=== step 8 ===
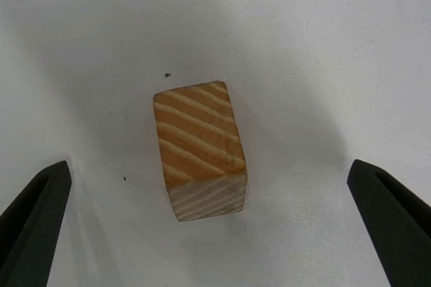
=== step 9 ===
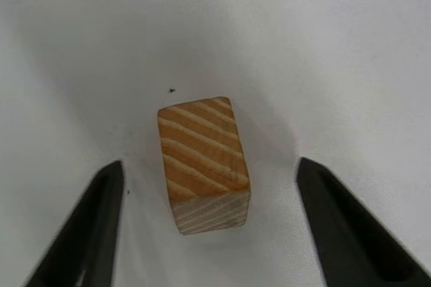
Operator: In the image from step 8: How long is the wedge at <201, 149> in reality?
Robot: 4.7 centimeters
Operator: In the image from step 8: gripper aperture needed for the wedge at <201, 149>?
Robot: 2.5 centimeters
